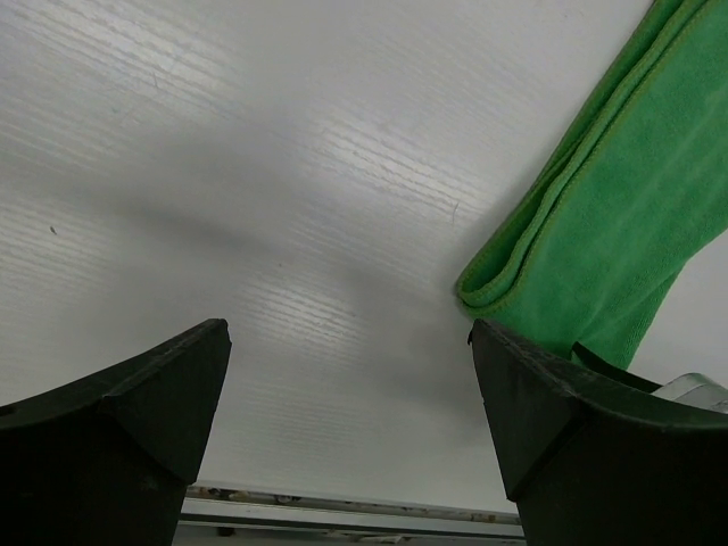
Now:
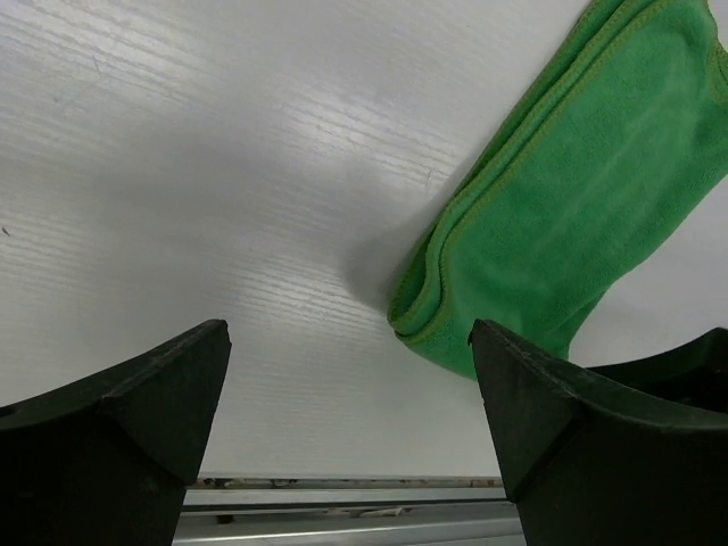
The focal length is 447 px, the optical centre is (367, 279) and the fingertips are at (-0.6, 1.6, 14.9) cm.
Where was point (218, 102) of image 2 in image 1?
[263, 123]
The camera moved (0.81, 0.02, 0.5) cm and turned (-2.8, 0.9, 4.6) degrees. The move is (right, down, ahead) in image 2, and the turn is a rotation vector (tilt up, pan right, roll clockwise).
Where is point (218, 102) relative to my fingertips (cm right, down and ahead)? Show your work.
Same point in image 1: (263, 123)
Lens distortion: small
Corrected for the turn = (263, 123) rotated by (2.8, -0.9, -4.6) degrees = (240, 107)
Disparity in x = 240 - 218 = 22 px
Pixels from centre = 240 - 367 = -127 px
Depth = (focal length * move right - pixels from centre * move ahead) / disparity = (447 * 0.81 - (-127) * 0.5) / 22 = (362.07 - (-63.5)) / 22 = 425.57 / 22 = 19.3 cm
Right of the camera = (x - centre x) * depth / focal length = (218 - 367) * 19.3 / 447 = -6.4 cm
Down from the camera = (y - centre y) * depth / focal length = (102 - 279) * 19.3 / 447 = -7.6 cm
From the fingertips = (right, down, depth) - fingertips = (-6.4, -7.6, 19.3) - (-0.6, 1.6, 14.9) = (-5.8, -9.2, 4.4) cm
Between the fingers? no
